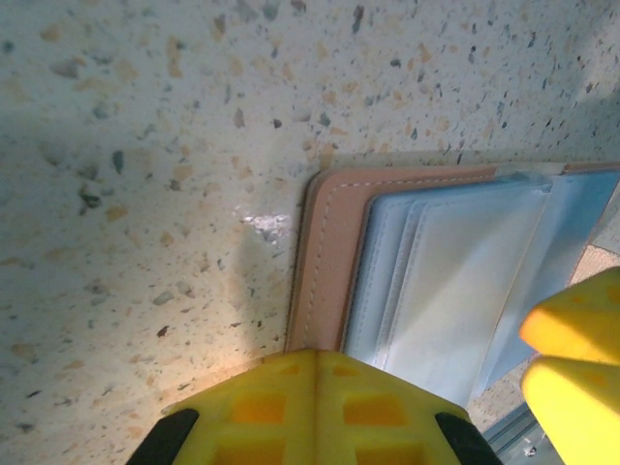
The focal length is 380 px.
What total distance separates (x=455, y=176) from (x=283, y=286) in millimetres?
51

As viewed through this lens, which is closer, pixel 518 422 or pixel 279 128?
pixel 279 128

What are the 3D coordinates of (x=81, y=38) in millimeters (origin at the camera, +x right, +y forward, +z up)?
(-27, 45, 23)

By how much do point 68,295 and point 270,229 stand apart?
3.5 centimetres

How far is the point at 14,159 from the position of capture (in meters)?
0.05

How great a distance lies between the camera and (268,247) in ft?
0.24

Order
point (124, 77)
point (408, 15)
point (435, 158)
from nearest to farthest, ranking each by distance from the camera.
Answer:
point (124, 77), point (408, 15), point (435, 158)

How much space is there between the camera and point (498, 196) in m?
0.10

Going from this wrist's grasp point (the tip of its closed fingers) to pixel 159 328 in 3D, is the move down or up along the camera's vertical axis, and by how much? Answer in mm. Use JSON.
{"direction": "up", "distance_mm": 17}

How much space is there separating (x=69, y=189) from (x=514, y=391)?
0.26 meters

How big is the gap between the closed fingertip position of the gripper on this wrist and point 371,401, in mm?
26

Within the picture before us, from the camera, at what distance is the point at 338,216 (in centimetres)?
7.6

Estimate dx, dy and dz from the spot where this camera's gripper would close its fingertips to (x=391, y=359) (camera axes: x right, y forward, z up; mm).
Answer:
(21, 8, 0)

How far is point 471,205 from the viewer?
9.2 centimetres

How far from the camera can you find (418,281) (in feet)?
0.30

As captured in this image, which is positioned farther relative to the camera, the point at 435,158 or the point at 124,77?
the point at 435,158

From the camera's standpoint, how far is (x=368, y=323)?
0.09 meters

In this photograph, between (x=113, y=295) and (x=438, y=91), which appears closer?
(x=113, y=295)

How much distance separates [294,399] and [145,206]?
0.04 metres

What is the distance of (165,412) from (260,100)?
0.06 meters

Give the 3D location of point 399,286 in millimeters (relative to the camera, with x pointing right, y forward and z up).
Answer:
(21, 89, -13)

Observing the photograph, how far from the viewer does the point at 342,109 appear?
0.07 metres

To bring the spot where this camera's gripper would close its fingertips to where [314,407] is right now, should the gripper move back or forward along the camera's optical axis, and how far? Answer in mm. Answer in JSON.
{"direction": "back", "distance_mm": 30}

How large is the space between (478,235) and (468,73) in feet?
0.13

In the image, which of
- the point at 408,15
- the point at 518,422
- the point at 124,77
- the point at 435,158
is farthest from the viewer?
the point at 518,422

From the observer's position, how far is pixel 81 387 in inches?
2.50

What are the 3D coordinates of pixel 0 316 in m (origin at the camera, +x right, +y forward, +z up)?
(-0.043, 0.052, -0.012)
